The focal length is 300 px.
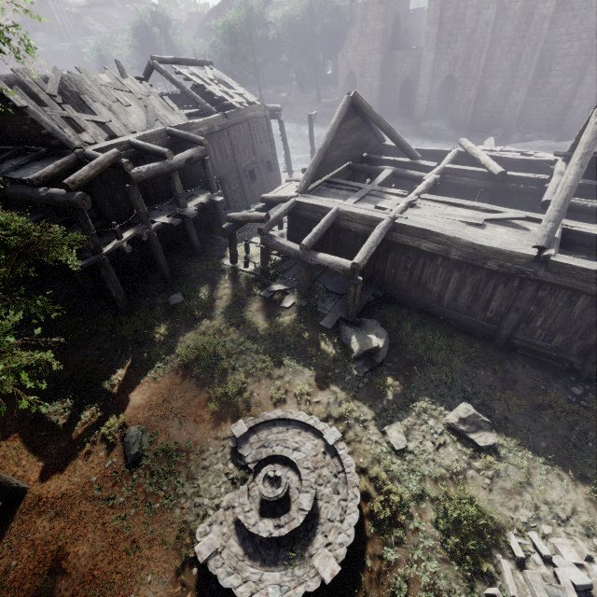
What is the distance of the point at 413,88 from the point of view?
34.4 meters

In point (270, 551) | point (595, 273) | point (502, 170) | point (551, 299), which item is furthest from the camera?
point (502, 170)

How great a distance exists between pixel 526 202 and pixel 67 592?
22586 millimetres

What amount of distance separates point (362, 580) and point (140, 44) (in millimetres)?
69299

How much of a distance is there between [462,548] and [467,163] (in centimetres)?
1685

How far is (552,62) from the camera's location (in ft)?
84.3

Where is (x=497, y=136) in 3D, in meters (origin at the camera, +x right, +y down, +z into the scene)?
(19.87, -16.15, 29.78)

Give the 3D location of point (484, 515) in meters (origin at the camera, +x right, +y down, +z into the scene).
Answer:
(4.45, 5.19, 7.14)

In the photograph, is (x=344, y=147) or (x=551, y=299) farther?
(x=344, y=147)

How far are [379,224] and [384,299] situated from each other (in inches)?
134

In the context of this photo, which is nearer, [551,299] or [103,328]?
[551,299]

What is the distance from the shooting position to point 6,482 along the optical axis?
7719mm

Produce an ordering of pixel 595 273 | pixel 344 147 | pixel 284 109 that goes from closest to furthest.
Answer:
pixel 595 273, pixel 344 147, pixel 284 109

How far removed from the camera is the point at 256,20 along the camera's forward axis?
1603 inches

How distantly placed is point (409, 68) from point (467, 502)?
41.6m

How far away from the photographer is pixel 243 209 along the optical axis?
2209 cm

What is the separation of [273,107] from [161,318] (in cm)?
1866

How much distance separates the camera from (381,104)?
1467 inches

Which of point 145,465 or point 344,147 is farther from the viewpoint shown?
point 344,147

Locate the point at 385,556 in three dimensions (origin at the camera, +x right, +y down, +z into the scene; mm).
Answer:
(1978, 5849, 6770)

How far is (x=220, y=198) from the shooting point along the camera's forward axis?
623 inches

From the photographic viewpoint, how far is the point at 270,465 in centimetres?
751

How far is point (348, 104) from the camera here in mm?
13812
